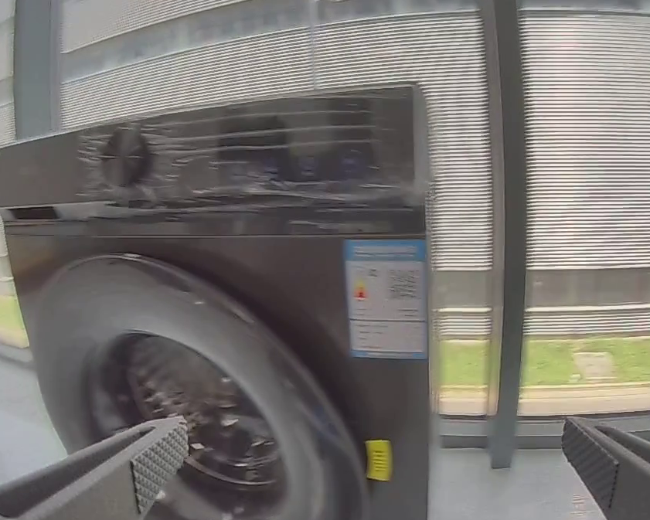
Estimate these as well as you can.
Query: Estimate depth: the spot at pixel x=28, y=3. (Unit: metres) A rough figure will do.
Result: 1.03 meters
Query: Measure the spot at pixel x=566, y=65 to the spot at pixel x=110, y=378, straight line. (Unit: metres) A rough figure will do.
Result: 1.08 meters
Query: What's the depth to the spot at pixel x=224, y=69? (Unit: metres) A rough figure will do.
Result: 1.02 meters
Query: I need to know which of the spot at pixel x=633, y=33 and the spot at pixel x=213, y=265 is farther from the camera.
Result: The spot at pixel x=633, y=33
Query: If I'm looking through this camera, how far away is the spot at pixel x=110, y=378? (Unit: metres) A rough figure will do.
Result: 0.51 meters
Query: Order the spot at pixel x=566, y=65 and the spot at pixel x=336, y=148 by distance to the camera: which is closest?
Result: The spot at pixel x=336, y=148
